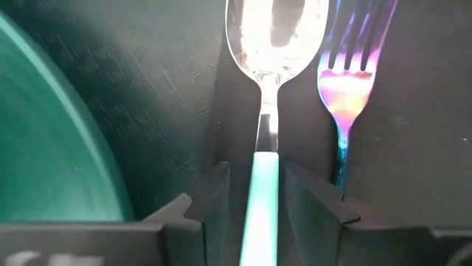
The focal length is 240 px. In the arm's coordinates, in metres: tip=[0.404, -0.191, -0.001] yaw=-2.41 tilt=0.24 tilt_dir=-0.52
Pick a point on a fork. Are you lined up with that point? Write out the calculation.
Fork: at (351, 52)
Where the gripper would land: (258, 172)
Offset right in the image ~ 0.035 m
Offset up in the image ~ 0.051 m
Image right, in the arm's axes = (cos(yaw), sin(yaw)) = (cos(-2.41), sin(-2.41)) = (-0.744, -0.668)
Image up, in the arm's axes = (-sin(yaw), cos(yaw)) = (0.668, -0.744)
Move = offset right * image right + offset up * image up = 0.035 * (-0.744, -0.668) + 0.051 * (0.668, -0.744) = (0.008, -0.061) m
Target = tip + move = (0.404, -0.191) + (0.008, -0.061) = (0.412, -0.252) m
Distance to move = sqrt(0.008**2 + (-0.061)**2) = 0.062 m
Lined up (within 0.02 m)? 0.062 >= 0.02, so no
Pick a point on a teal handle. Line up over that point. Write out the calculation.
Teal handle: at (259, 236)
Where the gripper would land: (258, 172)
Offset right in the image ~ 0.000 m
Offset up in the image ~ -0.022 m
Image right, in the arm's axes = (cos(yaw), sin(yaw)) = (cos(-2.41), sin(-2.41)) = (-0.744, -0.668)
Image up, in the arm's axes = (-sin(yaw), cos(yaw)) = (0.668, -0.744)
Move = offset right * image right + offset up * image up = 0.000 * (-0.744, -0.668) + (-0.022) * (0.668, -0.744) = (-0.015, 0.016) m
Target = tip + move = (0.404, -0.191) + (-0.015, 0.016) = (0.389, -0.175) m
Distance to move = sqrt((-0.015)**2 + 0.016**2) = 0.022 m
Lined up before moving (within 0.02 m)? 0.022 >= 0.02, so no
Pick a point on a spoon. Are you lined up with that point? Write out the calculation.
Spoon: at (273, 49)
Where the gripper would land: (258, 172)
Offset right in the image ~ 0.005 m
Offset up in the image ~ 0.053 m
Image right, in the arm's axes = (cos(yaw), sin(yaw)) = (cos(-2.41), sin(-2.41)) = (-0.744, -0.668)
Image up, in the arm's axes = (-sin(yaw), cos(yaw)) = (0.668, -0.744)
Move = offset right * image right + offset up * image up = 0.005 * (-0.744, -0.668) + 0.053 * (0.668, -0.744) = (0.032, -0.043) m
Target = tip + move = (0.404, -0.191) + (0.032, -0.043) = (0.436, -0.234) m
Distance to move = sqrt(0.032**2 + (-0.043)**2) = 0.054 m
Lined up (within 0.02 m)? 0.054 >= 0.02, so no
